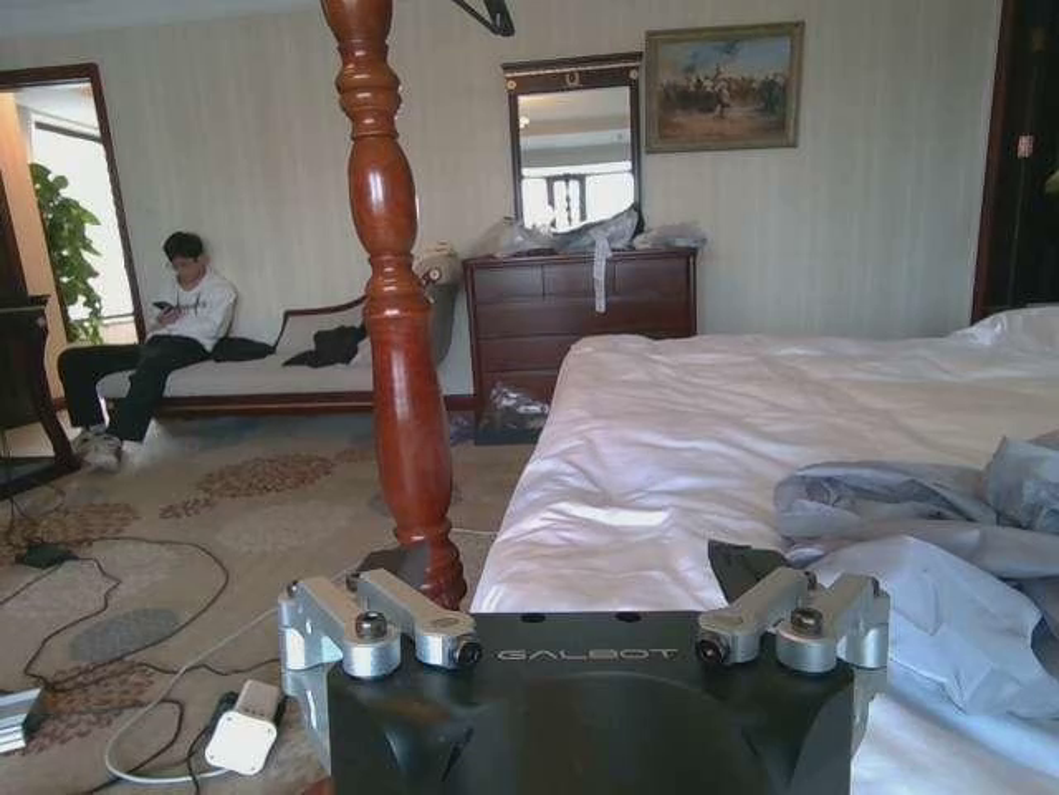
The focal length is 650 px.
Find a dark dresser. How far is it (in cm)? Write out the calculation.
Position in the image: (531, 305)
Edge pixels: (471, 334), (695, 314)
Size in pixels = √((695 − 471)² + (334 − 314)²) = 225 px
Physical size ≈ 115.3 cm
Distance = focal length × physical size ÷ size in pixels = 650 × 115.3 ÷ 225 = 333.1 cm
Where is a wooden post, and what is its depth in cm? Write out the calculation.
Position in the image: (409, 409)
Edge pixels: (365, 306), (426, 299)
Size in pixels = √((426 − 365)² + (306 − 299)²) = 61 px
Physical size ≈ 7.4 cm
Distance = focal length × physical size ÷ size in pixels = 650 × 7.4 ÷ 61 = 78.9 cm
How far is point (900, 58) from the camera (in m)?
3.377
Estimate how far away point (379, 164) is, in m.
0.763
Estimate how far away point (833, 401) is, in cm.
104.2
